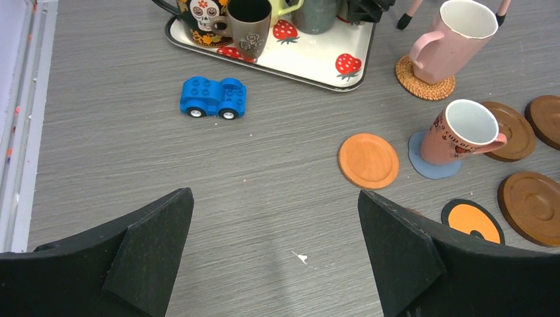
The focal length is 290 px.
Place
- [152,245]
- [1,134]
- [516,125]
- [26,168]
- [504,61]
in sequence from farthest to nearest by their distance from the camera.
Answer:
[504,61] → [516,125] → [1,134] → [26,168] → [152,245]

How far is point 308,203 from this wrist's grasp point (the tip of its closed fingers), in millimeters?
246

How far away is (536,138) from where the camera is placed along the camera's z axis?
470 mm

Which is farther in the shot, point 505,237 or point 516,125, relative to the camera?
point 516,125

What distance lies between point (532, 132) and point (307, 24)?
1.366 feet

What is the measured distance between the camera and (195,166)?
0.40 meters

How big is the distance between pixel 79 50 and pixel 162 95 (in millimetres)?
174

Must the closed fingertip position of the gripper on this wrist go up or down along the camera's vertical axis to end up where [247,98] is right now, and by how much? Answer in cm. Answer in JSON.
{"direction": "up", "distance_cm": 11.5}

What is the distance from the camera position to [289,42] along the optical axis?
515 mm

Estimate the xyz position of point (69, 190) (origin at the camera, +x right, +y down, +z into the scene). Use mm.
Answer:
(-276, 41, 369)

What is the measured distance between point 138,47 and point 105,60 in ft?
0.18

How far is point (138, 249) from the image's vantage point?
0.300 ft

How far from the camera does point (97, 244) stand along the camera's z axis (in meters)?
0.07

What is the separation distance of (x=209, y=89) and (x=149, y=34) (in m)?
0.19

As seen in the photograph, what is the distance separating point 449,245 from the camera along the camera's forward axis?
2.84 inches

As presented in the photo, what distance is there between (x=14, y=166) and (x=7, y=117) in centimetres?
9.7

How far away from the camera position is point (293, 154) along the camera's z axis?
0.42 metres

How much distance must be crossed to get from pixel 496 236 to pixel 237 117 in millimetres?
403

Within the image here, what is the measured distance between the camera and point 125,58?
1.548 feet

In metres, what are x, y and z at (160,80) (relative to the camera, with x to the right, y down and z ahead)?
(-0.192, -0.127, 0.458)

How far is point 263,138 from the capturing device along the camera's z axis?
42.6 centimetres

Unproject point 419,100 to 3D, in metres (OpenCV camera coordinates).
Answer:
(0.237, -0.101, 0.484)

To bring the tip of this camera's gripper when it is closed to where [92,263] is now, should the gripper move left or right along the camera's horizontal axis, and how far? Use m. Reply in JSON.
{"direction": "left", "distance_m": 0.043}

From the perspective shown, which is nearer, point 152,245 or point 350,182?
point 152,245

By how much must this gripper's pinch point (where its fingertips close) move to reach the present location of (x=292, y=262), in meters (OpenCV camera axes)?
(0.018, 0.110, 0.204)

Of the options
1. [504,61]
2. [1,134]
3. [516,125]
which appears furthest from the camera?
[504,61]
